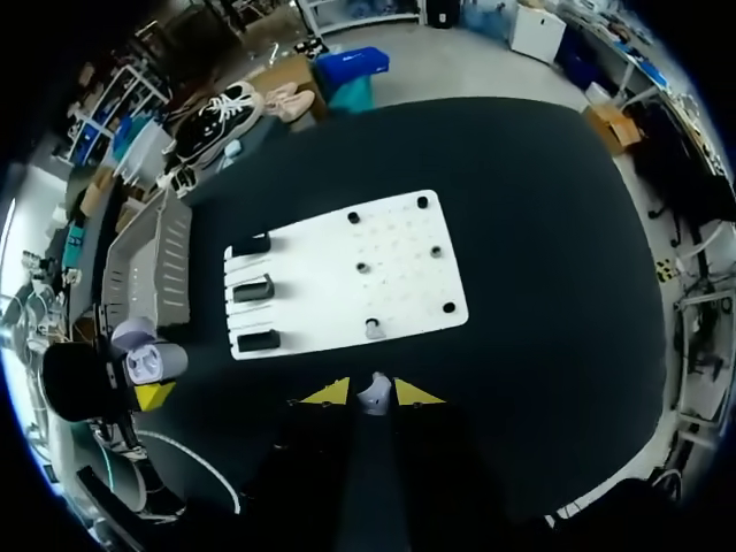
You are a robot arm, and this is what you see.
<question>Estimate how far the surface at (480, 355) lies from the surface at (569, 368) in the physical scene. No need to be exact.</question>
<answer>5 inches</answer>
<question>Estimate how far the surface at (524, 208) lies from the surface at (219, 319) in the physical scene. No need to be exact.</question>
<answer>17 inches</answer>
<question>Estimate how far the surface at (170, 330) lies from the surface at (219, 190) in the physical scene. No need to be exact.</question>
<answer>11 inches</answer>
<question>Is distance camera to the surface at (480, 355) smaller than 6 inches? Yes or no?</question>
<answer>No</answer>
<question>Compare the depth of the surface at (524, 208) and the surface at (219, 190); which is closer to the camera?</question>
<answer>The surface at (524, 208)</answer>
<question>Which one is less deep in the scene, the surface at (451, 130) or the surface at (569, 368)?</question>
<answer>The surface at (569, 368)</answer>
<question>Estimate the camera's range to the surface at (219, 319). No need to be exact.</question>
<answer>12 inches</answer>
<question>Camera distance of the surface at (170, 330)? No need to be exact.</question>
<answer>13 inches</answer>
